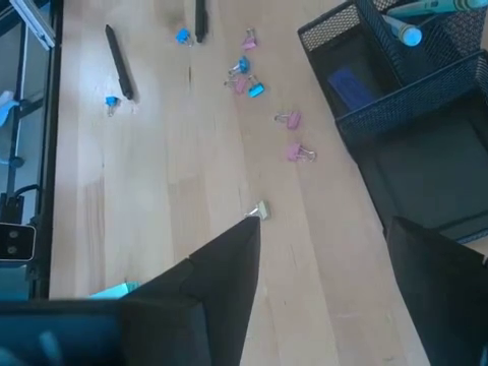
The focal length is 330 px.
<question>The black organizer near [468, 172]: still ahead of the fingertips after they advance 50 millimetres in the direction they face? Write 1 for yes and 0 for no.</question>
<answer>1</answer>
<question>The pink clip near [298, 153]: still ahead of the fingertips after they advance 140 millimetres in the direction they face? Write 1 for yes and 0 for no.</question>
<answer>1</answer>
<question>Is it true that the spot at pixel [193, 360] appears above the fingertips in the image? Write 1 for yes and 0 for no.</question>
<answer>0</answer>
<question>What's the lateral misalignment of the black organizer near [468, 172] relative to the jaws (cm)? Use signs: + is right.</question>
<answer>11.3</answer>
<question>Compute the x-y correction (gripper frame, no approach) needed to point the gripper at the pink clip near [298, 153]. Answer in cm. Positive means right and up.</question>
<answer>[-0.4, -2.1]</answer>
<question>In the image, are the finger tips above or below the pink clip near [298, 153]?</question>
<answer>below</answer>
